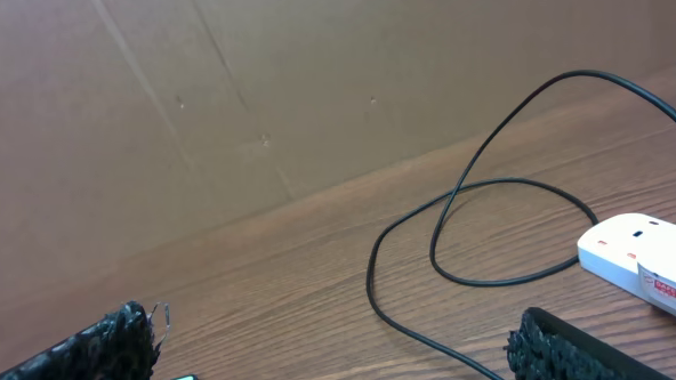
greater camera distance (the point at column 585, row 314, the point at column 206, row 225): the point at column 206, row 225
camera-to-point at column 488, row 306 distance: 31 cm
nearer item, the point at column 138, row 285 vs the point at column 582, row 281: the point at column 582, row 281
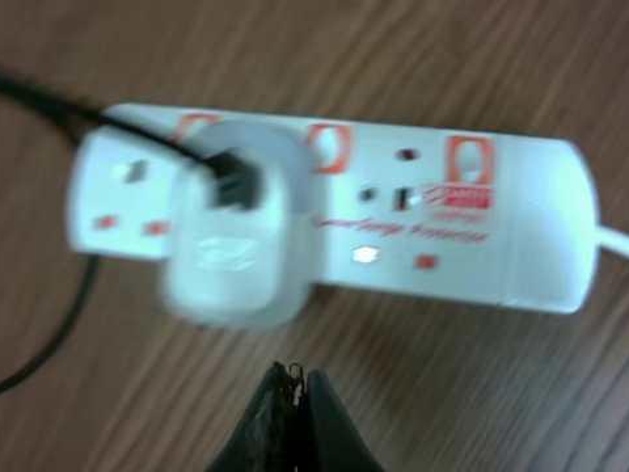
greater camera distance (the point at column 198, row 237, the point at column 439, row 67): the point at column 439, row 67
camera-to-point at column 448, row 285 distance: 16 cm
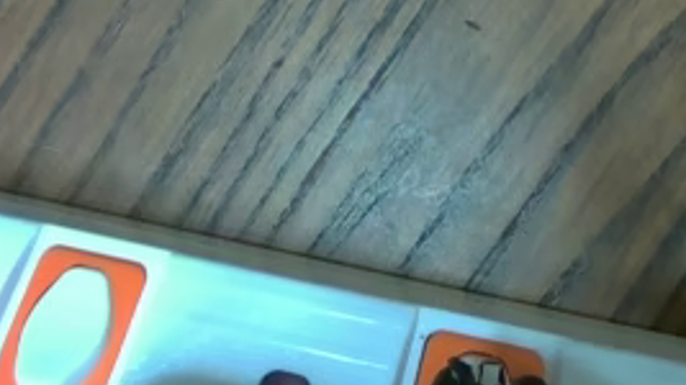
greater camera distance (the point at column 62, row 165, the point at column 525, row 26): the point at column 62, row 165
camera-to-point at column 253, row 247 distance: 13 cm
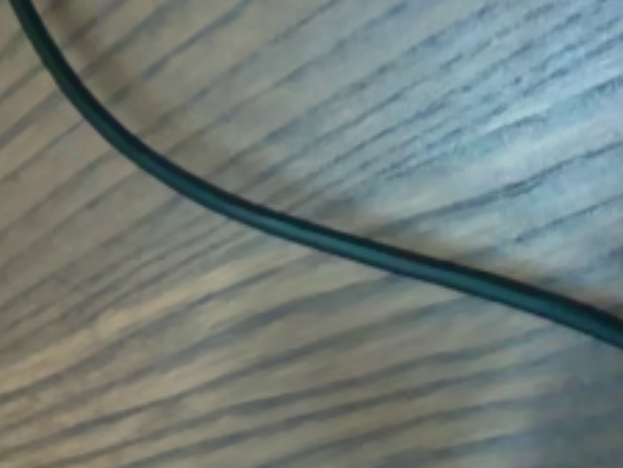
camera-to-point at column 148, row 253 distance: 20 cm
